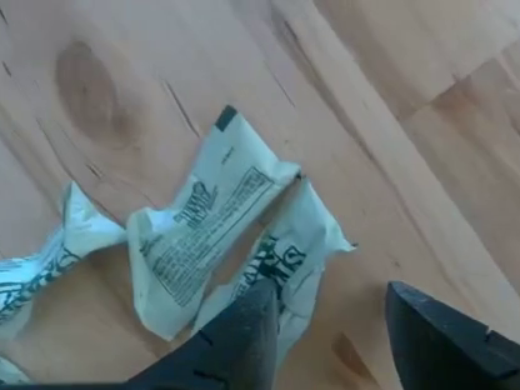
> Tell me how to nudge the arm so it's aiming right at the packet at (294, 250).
Left: 1.2 cm, then up: 1.1 cm
